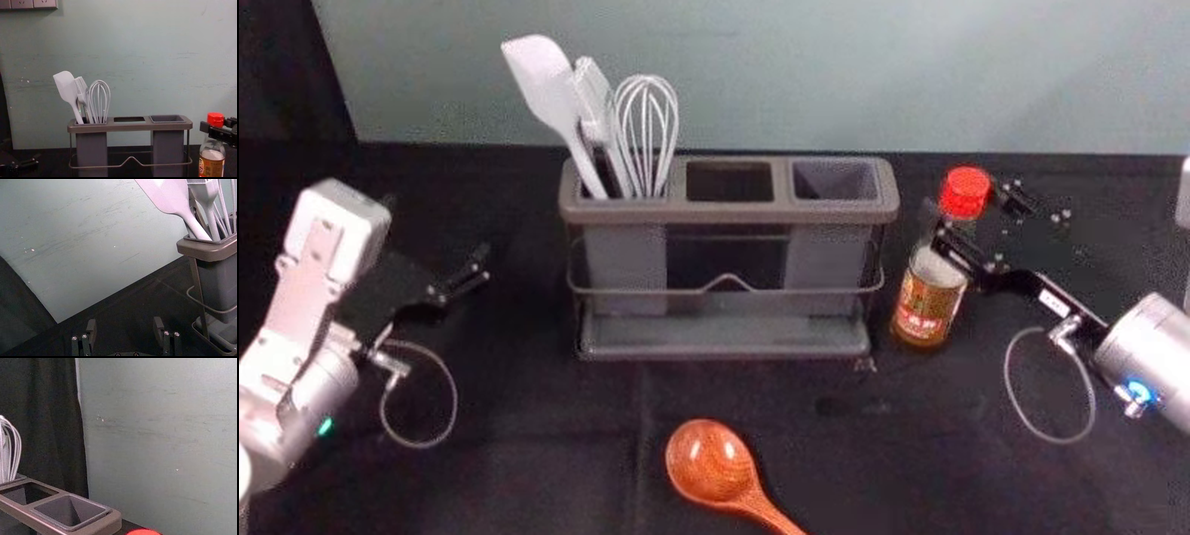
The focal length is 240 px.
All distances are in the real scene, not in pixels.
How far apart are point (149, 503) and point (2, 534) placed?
1.985 ft

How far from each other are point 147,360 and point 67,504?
610 mm

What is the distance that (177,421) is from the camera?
0.720 metres

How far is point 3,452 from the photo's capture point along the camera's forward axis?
320 millimetres

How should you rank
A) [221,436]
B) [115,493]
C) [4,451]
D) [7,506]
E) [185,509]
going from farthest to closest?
1. [115,493]
2. [185,509]
3. [221,436]
4. [4,451]
5. [7,506]

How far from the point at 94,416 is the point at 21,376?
0.290 metres

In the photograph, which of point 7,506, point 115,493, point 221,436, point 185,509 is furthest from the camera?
point 115,493

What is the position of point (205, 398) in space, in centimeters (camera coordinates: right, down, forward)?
(24.0, -13.2, 65.5)

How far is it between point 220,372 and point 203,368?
1.94 inches

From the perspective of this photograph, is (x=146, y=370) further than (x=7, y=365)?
No

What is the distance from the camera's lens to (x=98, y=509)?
0.229m

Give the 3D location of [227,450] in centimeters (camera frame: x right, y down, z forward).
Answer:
(29.8, 1.0, 63.8)

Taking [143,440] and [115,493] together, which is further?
[115,493]

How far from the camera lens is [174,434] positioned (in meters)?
0.734

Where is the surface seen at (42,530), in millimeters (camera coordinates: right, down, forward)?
(-67, 74, 203)

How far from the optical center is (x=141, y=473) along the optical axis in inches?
33.07

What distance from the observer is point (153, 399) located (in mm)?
762

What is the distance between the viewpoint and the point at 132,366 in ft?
2.595

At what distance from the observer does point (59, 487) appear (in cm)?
99.4

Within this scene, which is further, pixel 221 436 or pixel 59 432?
pixel 59 432

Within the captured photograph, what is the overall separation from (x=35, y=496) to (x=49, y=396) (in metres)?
0.690

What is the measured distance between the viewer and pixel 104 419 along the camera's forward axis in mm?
911

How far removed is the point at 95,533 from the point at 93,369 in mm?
800
